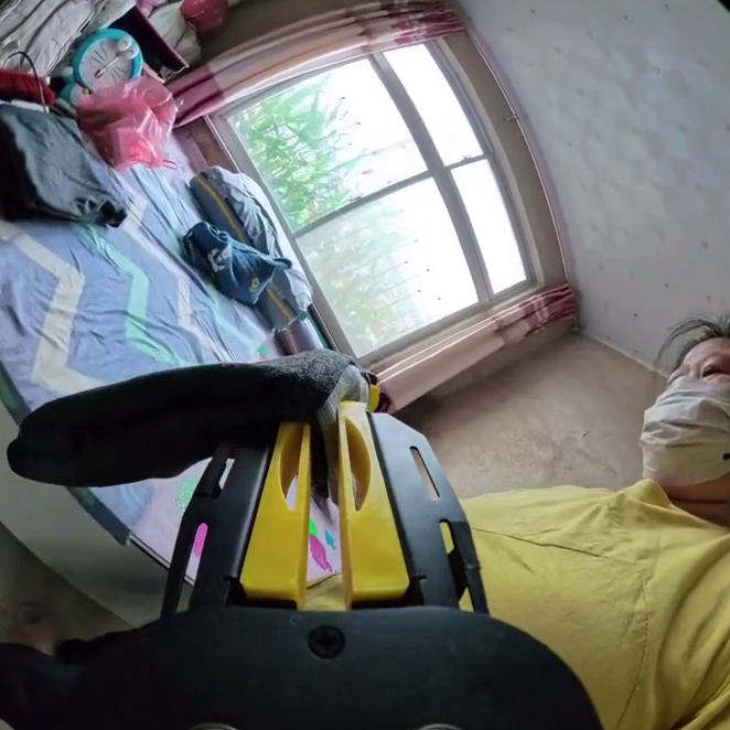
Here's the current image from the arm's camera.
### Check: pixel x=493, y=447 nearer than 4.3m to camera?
Yes.

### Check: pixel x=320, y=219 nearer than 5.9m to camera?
Yes.

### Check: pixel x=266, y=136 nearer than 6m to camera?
Yes.

